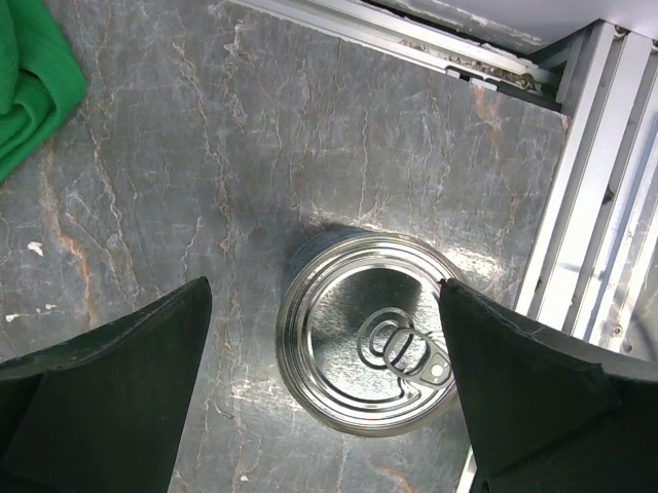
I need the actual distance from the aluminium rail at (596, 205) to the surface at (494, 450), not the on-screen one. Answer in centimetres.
approx. 24.9 cm
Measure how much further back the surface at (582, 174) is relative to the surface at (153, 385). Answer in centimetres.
approx. 17.9 cm
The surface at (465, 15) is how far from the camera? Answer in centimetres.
approx. 31.0 cm
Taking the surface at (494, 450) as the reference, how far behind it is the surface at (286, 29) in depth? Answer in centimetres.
approx. 15.4 cm
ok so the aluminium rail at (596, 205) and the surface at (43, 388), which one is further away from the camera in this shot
the aluminium rail at (596, 205)
